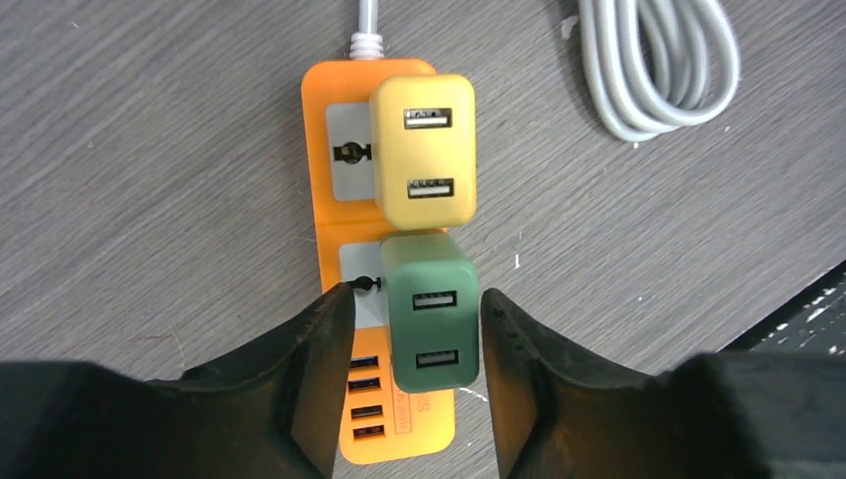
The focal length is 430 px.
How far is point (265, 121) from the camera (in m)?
0.173
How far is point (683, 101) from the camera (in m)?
0.185
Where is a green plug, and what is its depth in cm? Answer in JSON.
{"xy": [430, 284], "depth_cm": 11.8}
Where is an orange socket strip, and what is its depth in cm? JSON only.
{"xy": [397, 424], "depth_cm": 17.5}
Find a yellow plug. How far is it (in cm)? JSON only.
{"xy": [421, 104], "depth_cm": 10.9}
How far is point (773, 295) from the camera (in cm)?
23.4
